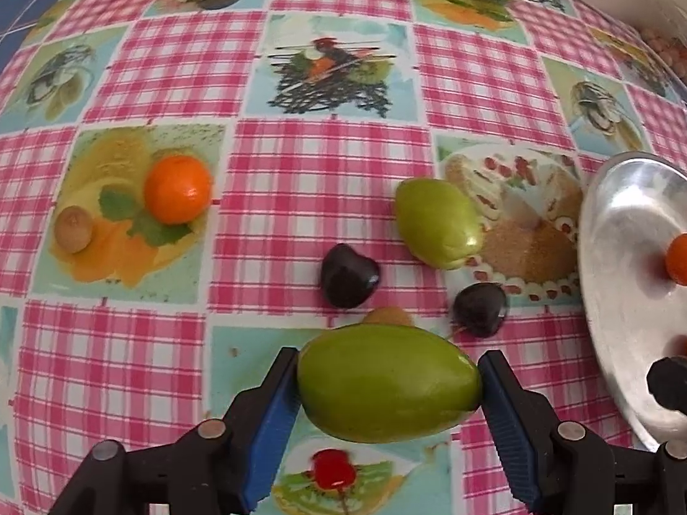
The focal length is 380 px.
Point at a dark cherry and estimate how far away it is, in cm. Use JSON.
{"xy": [350, 276], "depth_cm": 16.8}
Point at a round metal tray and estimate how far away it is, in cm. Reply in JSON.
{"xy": [640, 203], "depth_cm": 25.3}
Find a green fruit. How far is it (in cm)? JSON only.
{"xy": [378, 382], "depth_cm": 9.3}
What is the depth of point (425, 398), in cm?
9.3
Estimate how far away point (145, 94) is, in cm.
20.7
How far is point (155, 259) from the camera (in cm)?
17.1
